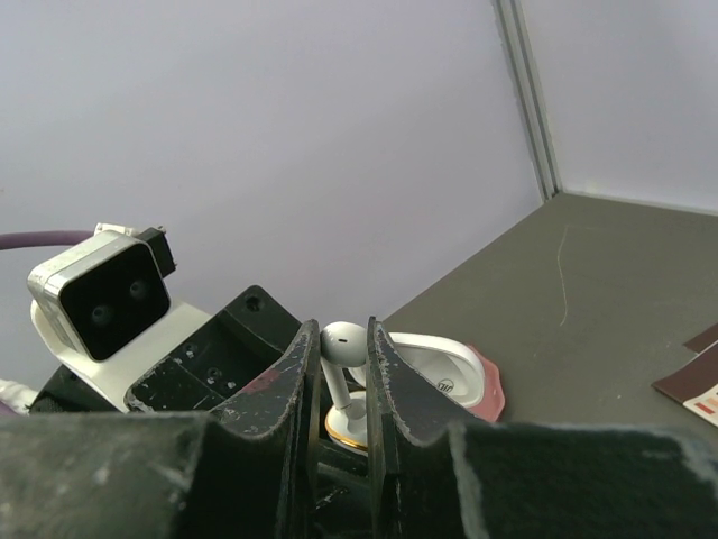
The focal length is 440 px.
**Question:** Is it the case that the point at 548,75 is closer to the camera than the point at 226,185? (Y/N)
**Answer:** N.

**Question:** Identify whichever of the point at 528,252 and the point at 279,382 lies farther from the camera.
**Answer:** point at 528,252

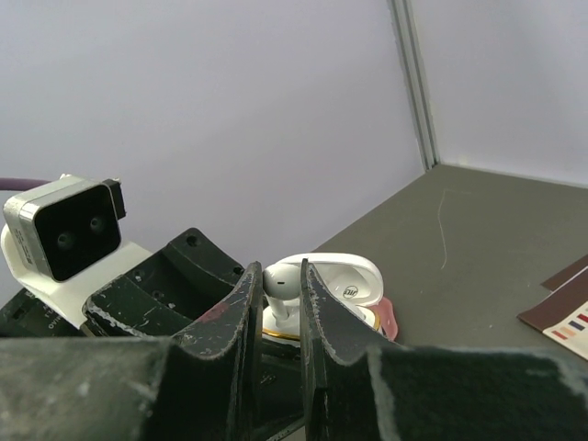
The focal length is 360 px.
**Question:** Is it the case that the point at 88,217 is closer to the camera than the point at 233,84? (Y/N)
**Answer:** Y.

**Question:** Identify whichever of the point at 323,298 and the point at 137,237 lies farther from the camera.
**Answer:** point at 137,237

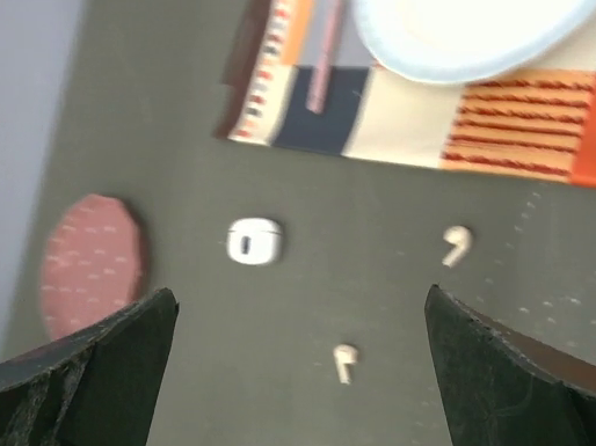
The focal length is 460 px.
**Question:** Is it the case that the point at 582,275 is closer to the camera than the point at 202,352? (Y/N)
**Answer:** Y.

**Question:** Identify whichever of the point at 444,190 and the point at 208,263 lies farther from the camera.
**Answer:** point at 208,263

